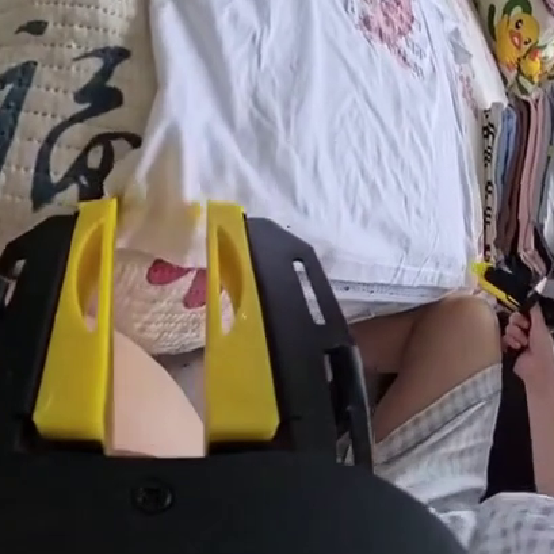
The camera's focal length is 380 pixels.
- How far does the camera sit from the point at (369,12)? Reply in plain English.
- Looking through the camera, the point at (369,12) is about 38.3 cm away.
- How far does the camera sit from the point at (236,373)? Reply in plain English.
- Looking through the camera, the point at (236,373) is about 7.6 cm away.
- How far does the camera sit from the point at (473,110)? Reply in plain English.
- Looking through the camera, the point at (473,110) is about 79.6 cm away.
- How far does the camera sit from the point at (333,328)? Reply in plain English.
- Looking through the camera, the point at (333,328) is about 9.0 cm away.
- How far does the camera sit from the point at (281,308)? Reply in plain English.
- Looking through the camera, the point at (281,308) is about 9.0 cm away.
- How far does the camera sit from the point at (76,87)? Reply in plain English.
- Looking through the camera, the point at (76,87) is about 15.2 cm away.
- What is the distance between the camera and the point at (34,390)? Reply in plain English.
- The camera sees the point at (34,390) at a depth of 6.2 cm.
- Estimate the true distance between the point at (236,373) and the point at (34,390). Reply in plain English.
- In the real scene, the point at (236,373) and the point at (34,390) are separated by 4.0 cm, point to point.
